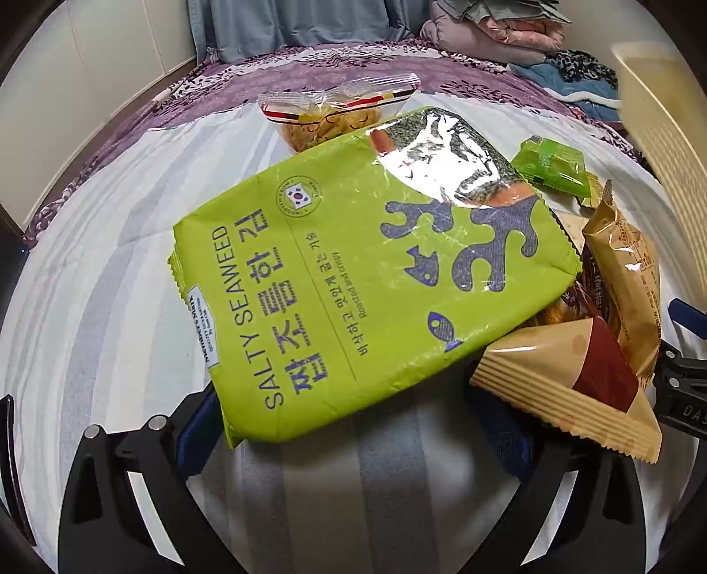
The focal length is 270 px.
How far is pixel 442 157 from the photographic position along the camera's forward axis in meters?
0.076

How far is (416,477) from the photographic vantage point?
0.084m

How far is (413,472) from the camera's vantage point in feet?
0.280

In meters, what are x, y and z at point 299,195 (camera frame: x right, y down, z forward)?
(-0.016, -0.029, 0.078)

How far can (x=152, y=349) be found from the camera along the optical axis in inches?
4.58

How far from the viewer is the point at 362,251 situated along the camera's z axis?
0.073 meters

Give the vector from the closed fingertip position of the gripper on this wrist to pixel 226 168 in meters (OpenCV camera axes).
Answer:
(-0.112, -0.145, 0.081)

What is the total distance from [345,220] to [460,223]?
0.033 metres

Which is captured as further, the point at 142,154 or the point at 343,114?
the point at 142,154

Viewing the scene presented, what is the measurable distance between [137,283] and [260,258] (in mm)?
136

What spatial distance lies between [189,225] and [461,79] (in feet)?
2.947

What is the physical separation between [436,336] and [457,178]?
0.159 ft

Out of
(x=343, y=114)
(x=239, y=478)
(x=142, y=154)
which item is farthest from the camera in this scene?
(x=142, y=154)

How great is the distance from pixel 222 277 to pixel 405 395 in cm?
8.1

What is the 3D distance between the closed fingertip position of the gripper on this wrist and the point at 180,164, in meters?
0.284

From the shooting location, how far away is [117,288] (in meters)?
0.141

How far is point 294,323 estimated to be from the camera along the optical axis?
0.225ft

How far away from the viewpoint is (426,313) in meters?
0.066

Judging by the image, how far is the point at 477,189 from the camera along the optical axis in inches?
2.86

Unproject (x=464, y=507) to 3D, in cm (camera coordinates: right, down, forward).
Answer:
(4.5, 8.6, 7.4)

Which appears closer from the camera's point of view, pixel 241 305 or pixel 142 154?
pixel 241 305

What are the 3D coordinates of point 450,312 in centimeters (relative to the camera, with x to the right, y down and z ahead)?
(2.5, 0.6, 6.5)

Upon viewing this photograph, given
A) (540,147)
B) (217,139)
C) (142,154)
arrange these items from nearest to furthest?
(540,147)
(217,139)
(142,154)

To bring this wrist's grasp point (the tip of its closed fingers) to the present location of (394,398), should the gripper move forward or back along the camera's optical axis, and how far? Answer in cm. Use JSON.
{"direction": "back", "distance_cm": 2.8}

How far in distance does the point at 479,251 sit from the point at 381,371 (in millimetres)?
41

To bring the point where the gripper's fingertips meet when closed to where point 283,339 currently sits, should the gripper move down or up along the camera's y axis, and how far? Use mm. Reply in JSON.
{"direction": "up", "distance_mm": 22}

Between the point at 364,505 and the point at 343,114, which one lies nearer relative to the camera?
the point at 364,505
